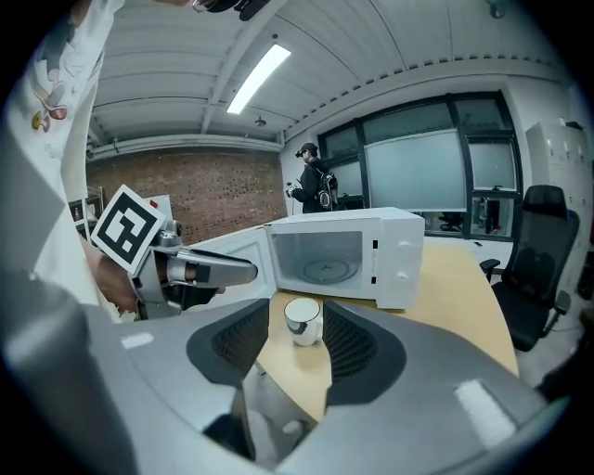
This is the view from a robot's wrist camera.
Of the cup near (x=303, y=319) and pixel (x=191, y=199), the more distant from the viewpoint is pixel (x=191, y=199).
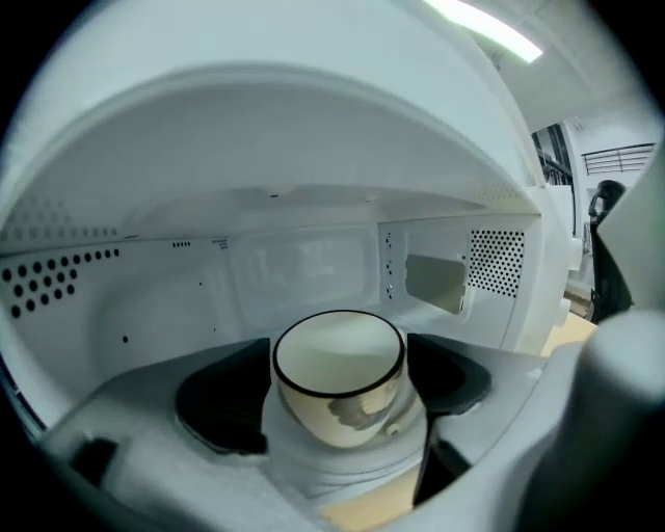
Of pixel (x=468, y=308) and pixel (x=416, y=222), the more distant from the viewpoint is pixel (x=416, y=222).
